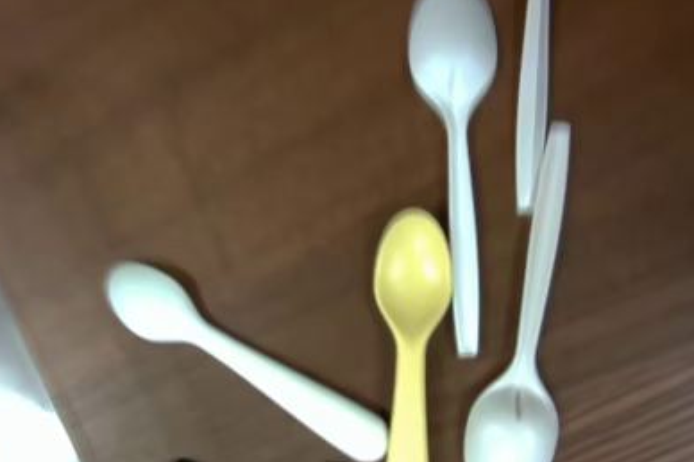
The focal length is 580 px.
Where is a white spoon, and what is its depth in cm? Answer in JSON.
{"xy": [151, 303], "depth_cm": 28.8}
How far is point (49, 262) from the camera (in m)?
0.30
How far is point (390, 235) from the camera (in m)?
0.26
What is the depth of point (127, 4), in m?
0.30
